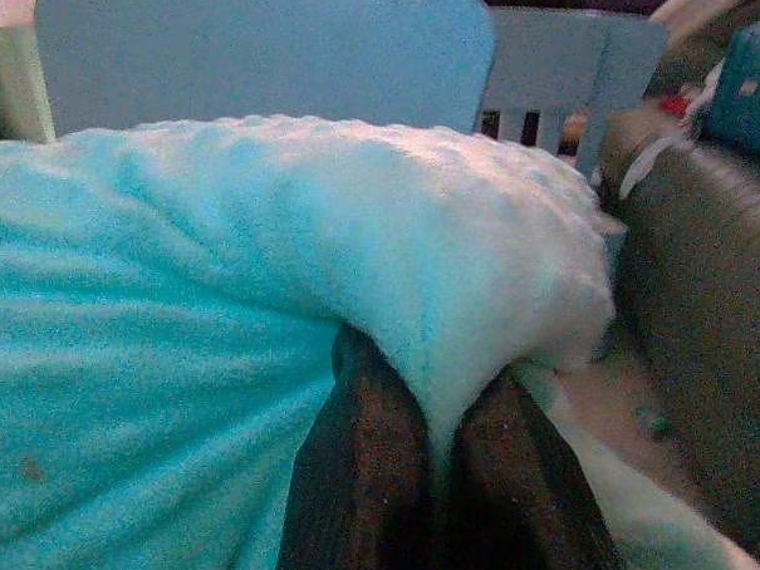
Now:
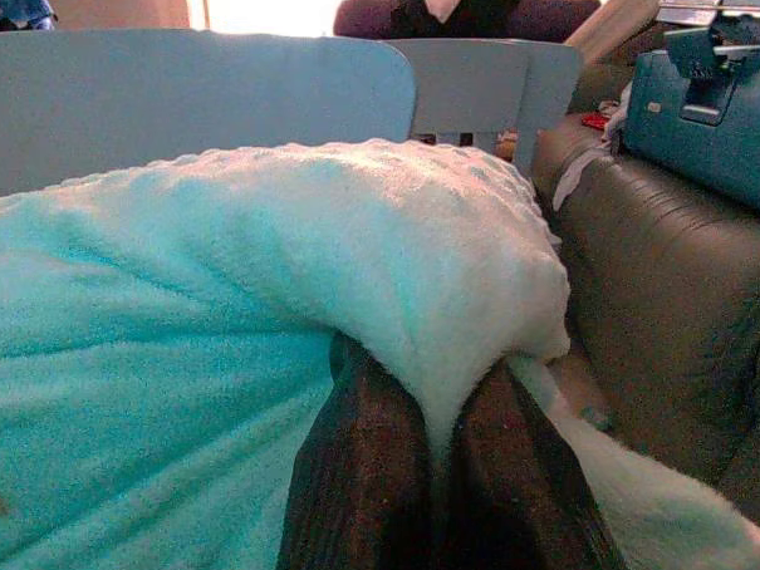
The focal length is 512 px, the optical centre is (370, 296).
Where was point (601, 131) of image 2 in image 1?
[681, 115]
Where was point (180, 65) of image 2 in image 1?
[253, 18]
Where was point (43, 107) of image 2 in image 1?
[118, 57]
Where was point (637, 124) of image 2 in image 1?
[725, 108]
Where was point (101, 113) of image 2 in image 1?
[172, 65]
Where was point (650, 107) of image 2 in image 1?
[742, 89]
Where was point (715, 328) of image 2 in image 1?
out of view
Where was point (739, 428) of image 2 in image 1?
out of view
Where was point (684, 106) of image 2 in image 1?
out of view
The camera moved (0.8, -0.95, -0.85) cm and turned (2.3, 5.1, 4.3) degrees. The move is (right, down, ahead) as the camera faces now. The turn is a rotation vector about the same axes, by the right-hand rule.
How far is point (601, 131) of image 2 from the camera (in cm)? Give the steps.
Match in image 1: (681, 115)
Lens distortion: small
Corrected for the turn = (681, 115) rotated by (-2.3, -5.1, -4.3) degrees = (605, 126)
Shift in y = 126 − 131 = -5 px, too small to triangulate
Depth ≈ 126.1 cm
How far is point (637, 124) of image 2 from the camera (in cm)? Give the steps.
Match in image 1: (725, 108)
Lens distortion: small
Corrected for the turn = (725, 108) rotated by (-2.3, -5.1, -4.3) degrees = (644, 118)
Shift in x = 644 − 637 = 7 px, too small to triangulate
Depth ≈ 97.0 cm
